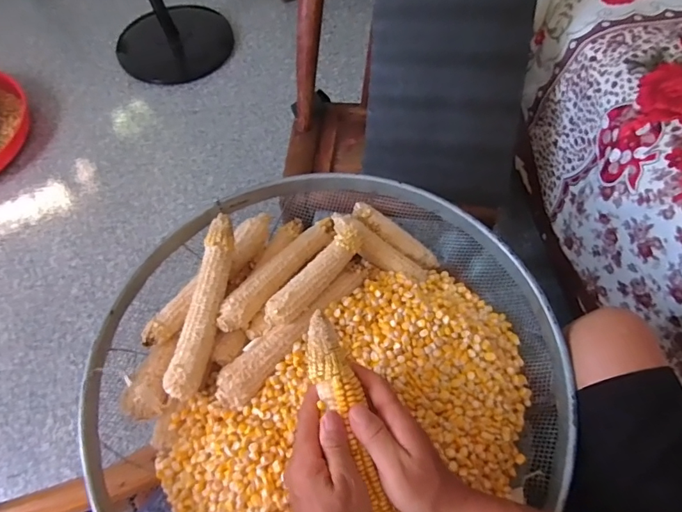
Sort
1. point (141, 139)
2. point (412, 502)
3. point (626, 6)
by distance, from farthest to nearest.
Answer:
point (141, 139), point (626, 6), point (412, 502)

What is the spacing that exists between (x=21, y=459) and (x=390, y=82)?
973 millimetres

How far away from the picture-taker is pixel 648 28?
67.3cm

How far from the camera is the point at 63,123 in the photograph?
1296 mm

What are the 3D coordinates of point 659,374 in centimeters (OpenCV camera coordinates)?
(32.3, 12.0, 45.5)

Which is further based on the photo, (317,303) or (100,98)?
(100,98)

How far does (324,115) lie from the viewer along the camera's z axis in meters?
0.873

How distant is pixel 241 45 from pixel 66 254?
2.753 feet

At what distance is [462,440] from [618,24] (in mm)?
652

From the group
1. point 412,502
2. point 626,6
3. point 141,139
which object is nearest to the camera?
point 412,502

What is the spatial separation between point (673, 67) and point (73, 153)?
1353 millimetres

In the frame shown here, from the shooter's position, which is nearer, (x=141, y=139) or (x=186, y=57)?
(x=141, y=139)

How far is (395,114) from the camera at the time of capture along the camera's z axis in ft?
2.450

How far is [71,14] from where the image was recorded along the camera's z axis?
61.50 inches

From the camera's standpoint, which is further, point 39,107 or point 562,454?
point 39,107

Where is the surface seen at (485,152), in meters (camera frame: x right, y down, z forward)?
(0.232, -0.166, 0.720)

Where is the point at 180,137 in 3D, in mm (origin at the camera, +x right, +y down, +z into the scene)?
(-450, -331, 1259)

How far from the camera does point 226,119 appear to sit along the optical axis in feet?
4.231

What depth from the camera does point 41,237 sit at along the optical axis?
43.96 inches

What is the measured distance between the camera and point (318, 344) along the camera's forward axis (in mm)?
414

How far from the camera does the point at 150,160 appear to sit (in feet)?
4.007

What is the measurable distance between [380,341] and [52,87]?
1.389 meters

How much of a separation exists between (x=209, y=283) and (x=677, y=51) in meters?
0.721
